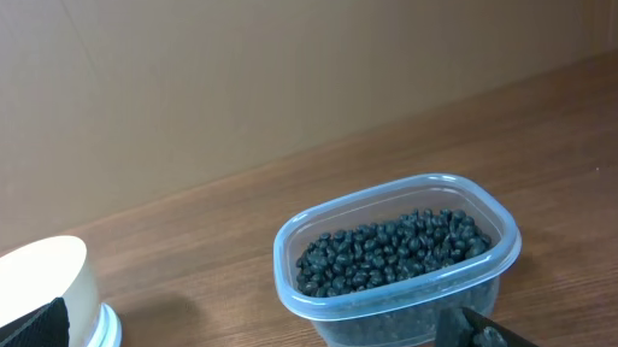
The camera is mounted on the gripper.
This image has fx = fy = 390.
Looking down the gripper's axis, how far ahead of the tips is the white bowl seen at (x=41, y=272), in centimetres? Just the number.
25.1

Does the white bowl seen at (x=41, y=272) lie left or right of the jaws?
left

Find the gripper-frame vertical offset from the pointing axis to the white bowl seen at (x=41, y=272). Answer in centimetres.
down by 18.1

